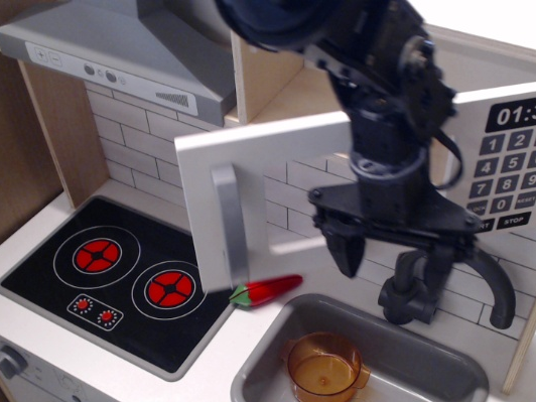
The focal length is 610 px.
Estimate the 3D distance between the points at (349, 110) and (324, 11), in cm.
10.3
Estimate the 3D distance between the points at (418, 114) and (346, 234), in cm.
11.3
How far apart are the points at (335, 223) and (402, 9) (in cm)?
15.8
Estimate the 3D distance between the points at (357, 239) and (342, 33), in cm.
19.2
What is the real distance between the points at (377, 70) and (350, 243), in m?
0.159
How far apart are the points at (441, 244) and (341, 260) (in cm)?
7.2
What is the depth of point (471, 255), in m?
0.356
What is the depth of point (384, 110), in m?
0.296
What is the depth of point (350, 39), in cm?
23.8
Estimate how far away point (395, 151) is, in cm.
30.3
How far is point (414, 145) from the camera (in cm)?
30.3
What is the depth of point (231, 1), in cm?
20.7
